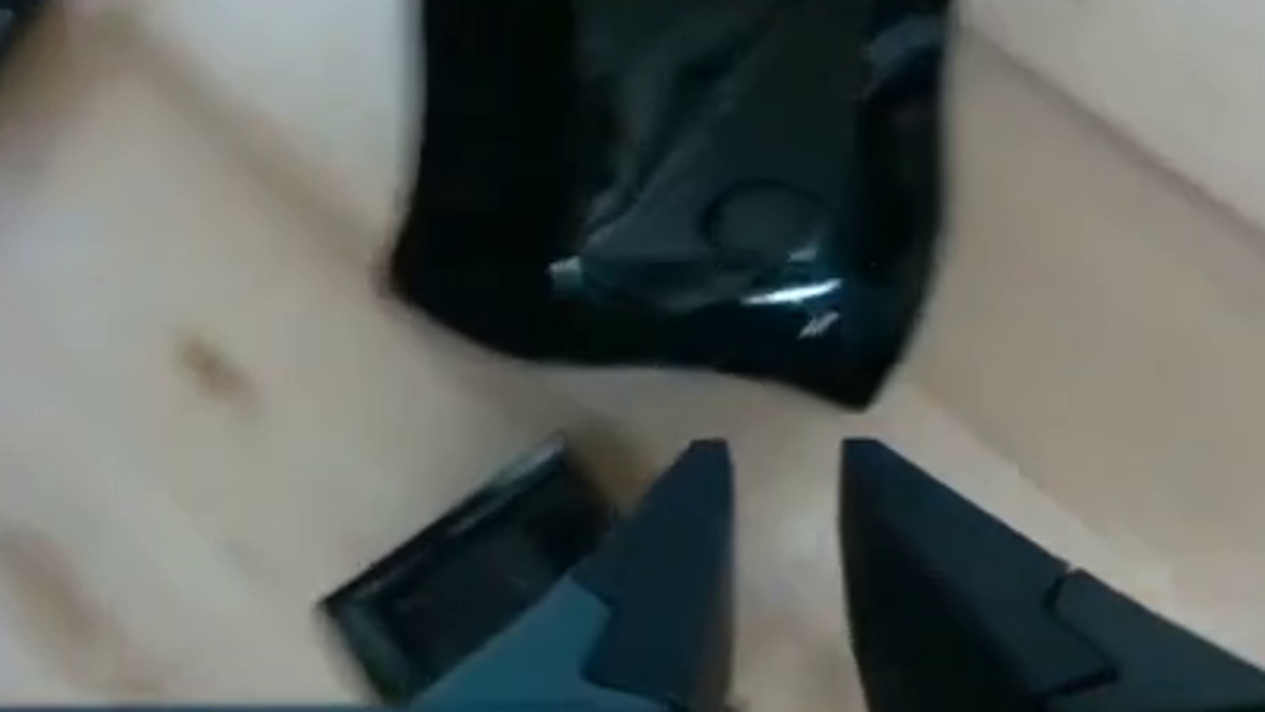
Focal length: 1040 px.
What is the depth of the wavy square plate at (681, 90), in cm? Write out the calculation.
Physical size ≈ 9.4 cm
Edges: (422, 46), (939, 114)
Size in the image = √((939 − 422)² + (114 − 46)²) = 521 px
Distance = focal length × physical size ÷ size in the image = 1040 × 9.4 ÷ 521 = 18.8 cm
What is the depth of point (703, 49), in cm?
18.7
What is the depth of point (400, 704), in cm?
20.0
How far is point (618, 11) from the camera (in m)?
0.188
